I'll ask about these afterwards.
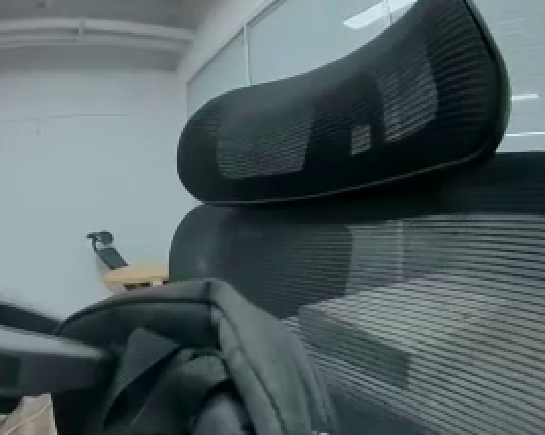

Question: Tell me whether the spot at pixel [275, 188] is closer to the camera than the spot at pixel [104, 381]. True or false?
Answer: false

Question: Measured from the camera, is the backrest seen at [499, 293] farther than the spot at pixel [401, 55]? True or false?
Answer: false

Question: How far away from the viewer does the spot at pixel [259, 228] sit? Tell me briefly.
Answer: Roughly 34.3 centimeters from the viewpoint.

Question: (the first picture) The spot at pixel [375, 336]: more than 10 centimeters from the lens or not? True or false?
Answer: true

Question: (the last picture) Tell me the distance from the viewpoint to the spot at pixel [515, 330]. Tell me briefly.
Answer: 13.8 centimeters from the camera.

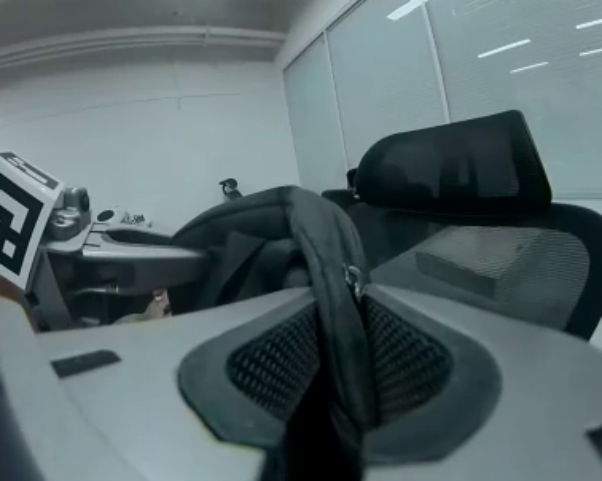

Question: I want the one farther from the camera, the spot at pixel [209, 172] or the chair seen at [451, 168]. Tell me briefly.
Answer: The spot at pixel [209, 172] is deeper.

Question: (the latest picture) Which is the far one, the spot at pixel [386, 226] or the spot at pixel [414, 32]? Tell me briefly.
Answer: Farther: the spot at pixel [414, 32]

